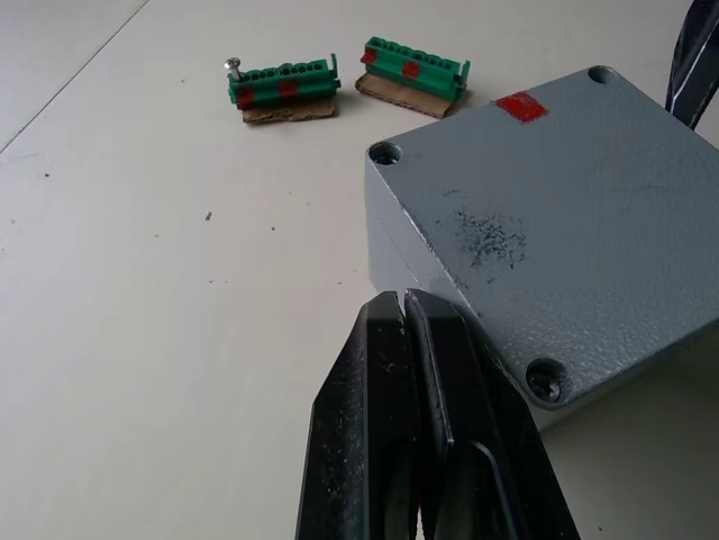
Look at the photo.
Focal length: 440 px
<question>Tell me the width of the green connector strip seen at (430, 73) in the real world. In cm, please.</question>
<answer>1.6 centimetres</answer>
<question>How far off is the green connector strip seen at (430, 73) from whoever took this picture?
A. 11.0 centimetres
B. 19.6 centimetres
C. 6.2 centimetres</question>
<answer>B. 19.6 centimetres</answer>
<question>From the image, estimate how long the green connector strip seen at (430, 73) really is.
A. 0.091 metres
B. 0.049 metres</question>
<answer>B. 0.049 metres</answer>
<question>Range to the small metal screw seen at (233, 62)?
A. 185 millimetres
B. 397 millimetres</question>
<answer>A. 185 millimetres</answer>
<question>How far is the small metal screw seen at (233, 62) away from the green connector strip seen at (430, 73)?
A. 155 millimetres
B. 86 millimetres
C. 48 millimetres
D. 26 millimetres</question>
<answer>B. 86 millimetres</answer>
